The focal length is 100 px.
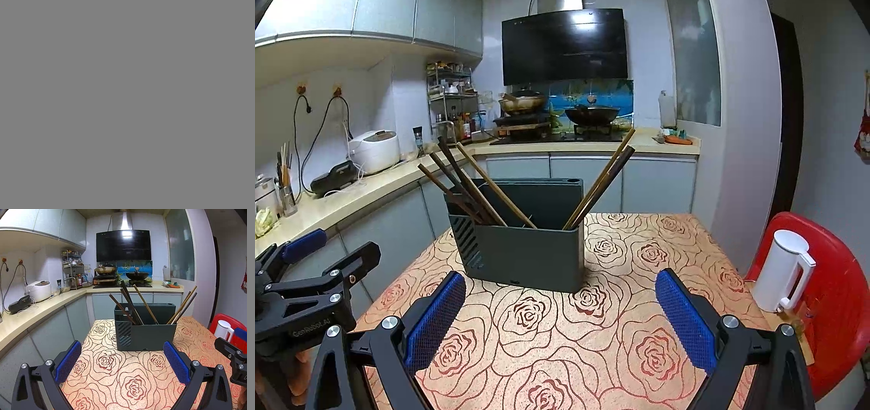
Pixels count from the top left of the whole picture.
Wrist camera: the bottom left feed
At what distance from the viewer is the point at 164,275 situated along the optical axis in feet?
4.99

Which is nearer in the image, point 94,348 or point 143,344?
point 143,344

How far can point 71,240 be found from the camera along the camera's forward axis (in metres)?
1.01

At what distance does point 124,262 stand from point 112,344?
1.47 meters

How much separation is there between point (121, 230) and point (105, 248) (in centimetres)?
39.6

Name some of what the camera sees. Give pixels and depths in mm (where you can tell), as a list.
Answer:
- dark green utensil holder (152, 336): 325 mm
- rice cooker (39, 290): 731 mm
- kitchen counter (30, 312)
- rose-patterned table (121, 377): 250 mm

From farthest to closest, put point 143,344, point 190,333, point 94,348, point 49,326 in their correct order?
point 49,326 → point 190,333 → point 94,348 → point 143,344

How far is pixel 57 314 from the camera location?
659 millimetres

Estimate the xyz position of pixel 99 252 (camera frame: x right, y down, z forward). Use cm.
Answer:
(-36.5, -89.1, 140.0)

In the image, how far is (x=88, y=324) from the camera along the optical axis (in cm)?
129.2

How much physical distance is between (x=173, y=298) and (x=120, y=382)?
1143 mm

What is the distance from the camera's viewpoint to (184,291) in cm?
105.8

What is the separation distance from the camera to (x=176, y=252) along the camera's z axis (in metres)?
1.14

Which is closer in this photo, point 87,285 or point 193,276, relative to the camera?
point 193,276

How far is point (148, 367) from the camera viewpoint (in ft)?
0.92

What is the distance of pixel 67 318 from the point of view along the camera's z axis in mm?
808

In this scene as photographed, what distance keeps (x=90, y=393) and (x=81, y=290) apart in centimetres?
117.2

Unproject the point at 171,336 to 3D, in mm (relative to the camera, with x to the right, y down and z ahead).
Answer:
(171, 94, 322)
